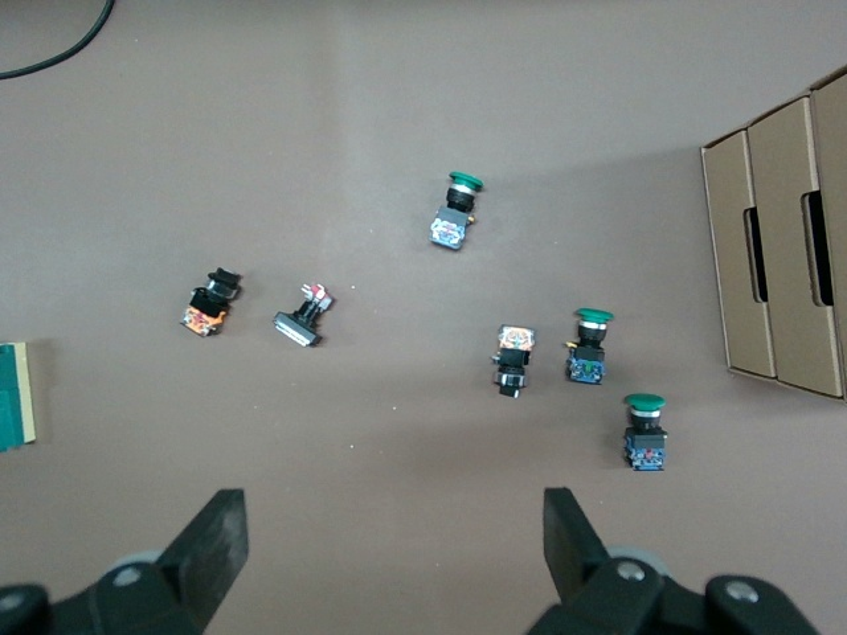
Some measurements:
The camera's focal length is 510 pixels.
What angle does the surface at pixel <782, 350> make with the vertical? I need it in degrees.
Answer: 0
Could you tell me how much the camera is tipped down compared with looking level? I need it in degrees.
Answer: 85
